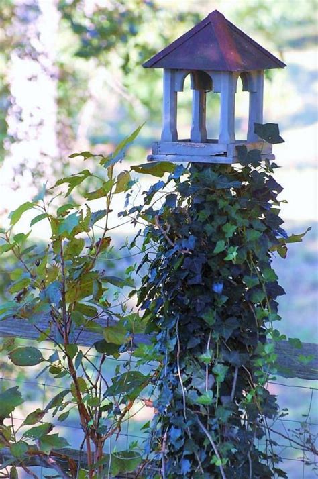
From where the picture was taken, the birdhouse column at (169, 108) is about 9 ft away.
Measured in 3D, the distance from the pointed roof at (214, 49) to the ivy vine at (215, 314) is 2 ft.
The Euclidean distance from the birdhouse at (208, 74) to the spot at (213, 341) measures 2 ft.
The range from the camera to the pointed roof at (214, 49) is 9 ft.
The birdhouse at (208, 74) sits 9 ft from the camera.
